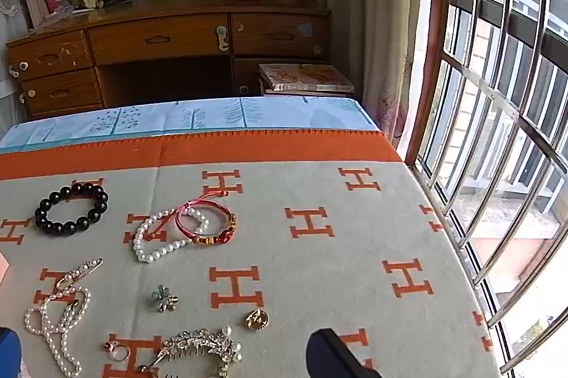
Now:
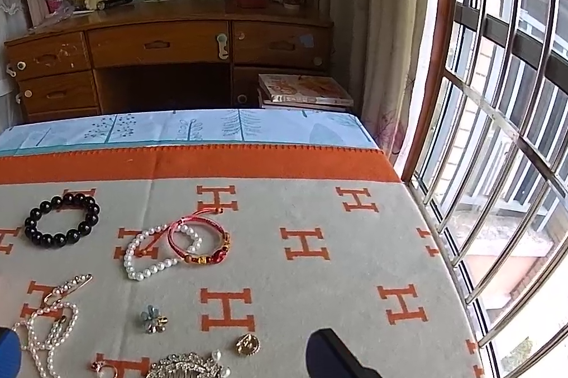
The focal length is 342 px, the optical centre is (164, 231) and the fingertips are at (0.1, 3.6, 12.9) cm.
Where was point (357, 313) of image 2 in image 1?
[362, 289]
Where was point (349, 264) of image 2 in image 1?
[352, 243]
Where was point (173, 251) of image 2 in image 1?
[181, 233]
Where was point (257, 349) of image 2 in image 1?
[266, 324]
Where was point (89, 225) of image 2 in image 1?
[98, 212]
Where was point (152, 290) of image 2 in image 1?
[161, 271]
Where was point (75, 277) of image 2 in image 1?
[86, 263]
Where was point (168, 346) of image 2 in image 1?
[179, 324]
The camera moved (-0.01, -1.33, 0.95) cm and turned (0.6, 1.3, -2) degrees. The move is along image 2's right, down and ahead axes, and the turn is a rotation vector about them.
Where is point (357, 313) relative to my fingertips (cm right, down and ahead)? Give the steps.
In image 1: (362, 289)
Lens distortion: too large to triangulate
Depth by eye ≈ 26.7 cm
Right of the camera ≈ 17.4 cm
Down from the camera ≈ 7.4 cm
Offset = (right, down, depth) − fingertips = (17.4, 7.4, 26.7) − (0.1, 3.6, 12.9) = (17.3, 3.8, 13.8) cm
If I closed now, would that point be between the fingertips? no
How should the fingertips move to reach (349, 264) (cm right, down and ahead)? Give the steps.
In image 1: (352, 243)
Lens distortion: too large to triangulate
Depth by eye ≈ 30.6 cm
Right of the camera ≈ 18.6 cm
Down from the camera ≈ 3.3 cm
Offset = (right, down, depth) − fingertips = (18.6, 3.3, 30.6) − (0.1, 3.6, 12.9) = (18.5, -0.3, 17.7) cm
If I closed now, would that point be between the fingertips? no
